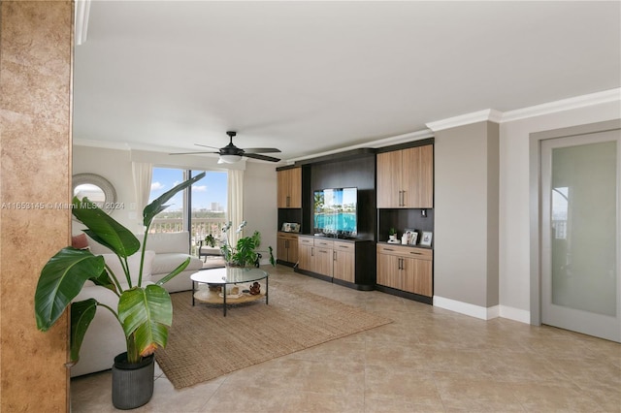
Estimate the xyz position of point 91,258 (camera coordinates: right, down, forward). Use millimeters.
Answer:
(-1189, 282, 1835)

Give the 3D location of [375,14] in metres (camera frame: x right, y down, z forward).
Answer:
(0.39, -1.18, 2.06)

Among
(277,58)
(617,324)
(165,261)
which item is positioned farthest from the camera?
(165,261)

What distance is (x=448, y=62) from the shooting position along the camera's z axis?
2.74 m

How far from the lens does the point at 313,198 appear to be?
282 inches

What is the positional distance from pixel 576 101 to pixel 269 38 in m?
3.39

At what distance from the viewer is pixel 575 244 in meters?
3.80

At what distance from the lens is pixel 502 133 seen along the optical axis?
430 cm

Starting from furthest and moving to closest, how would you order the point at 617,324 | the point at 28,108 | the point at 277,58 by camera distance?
the point at 617,324 → the point at 277,58 → the point at 28,108

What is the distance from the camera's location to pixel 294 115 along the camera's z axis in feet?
14.3

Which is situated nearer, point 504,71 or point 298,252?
point 504,71

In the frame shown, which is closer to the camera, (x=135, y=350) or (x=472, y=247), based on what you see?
(x=135, y=350)

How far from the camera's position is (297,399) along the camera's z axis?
7.84ft

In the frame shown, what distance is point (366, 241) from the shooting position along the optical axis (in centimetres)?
577

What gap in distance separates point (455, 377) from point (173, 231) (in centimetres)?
619

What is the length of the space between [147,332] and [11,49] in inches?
65.4

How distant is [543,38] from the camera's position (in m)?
2.36

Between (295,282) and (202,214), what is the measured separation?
9.31 feet

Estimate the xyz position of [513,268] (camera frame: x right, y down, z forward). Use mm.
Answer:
(2516, 763, 4180)

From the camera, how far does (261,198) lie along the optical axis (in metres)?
8.09

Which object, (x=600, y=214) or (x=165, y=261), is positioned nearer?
(x=600, y=214)

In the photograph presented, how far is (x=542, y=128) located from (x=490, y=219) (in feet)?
3.95

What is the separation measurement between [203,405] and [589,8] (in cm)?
352
